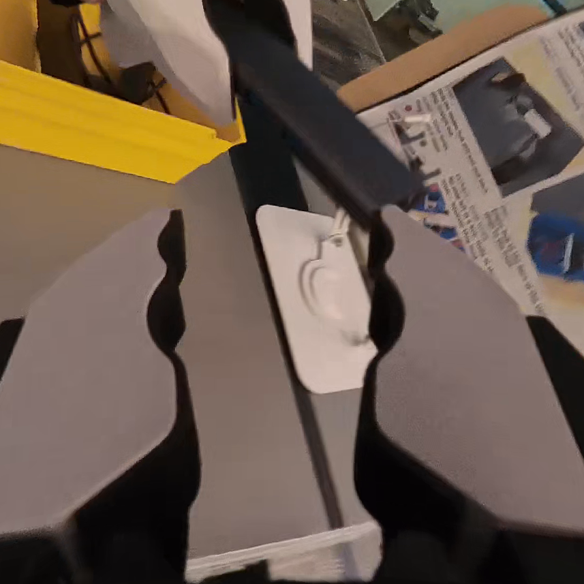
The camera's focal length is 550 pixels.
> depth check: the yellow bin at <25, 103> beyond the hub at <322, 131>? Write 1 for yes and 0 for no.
1
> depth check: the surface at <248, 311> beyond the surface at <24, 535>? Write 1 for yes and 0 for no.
1
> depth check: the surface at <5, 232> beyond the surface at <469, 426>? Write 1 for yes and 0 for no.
1
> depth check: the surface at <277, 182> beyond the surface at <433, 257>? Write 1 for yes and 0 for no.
1
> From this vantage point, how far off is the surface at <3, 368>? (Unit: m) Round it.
Roughly 0.08 meters
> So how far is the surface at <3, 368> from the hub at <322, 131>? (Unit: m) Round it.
Roughly 0.12 meters
